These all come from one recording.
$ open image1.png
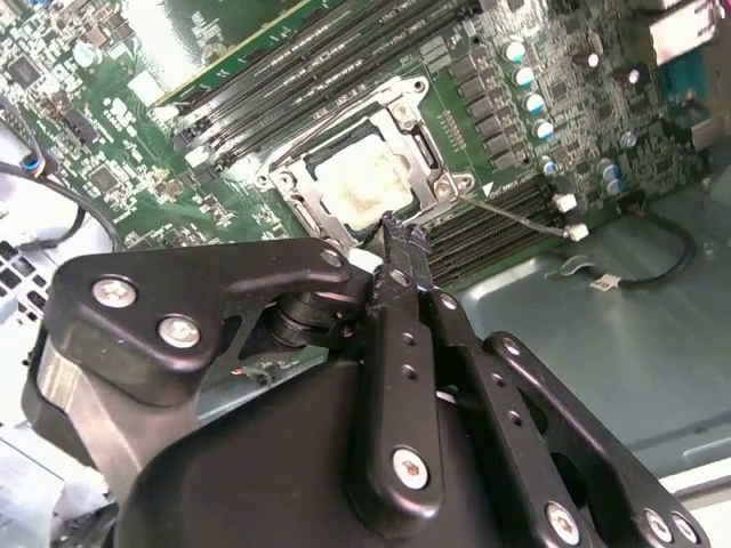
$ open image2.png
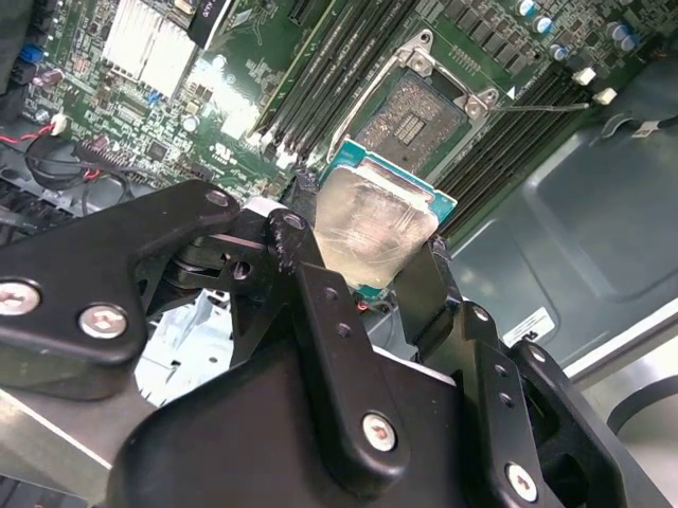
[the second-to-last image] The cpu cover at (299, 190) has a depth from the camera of 9 inches.
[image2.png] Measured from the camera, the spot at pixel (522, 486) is 3 inches away.
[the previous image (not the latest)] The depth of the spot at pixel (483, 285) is 11 inches.
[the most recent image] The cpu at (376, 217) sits 6 inches from the camera.
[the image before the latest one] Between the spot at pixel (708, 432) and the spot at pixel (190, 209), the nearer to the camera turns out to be the spot at pixel (708, 432).
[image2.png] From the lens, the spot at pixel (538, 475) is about 3 inches away.
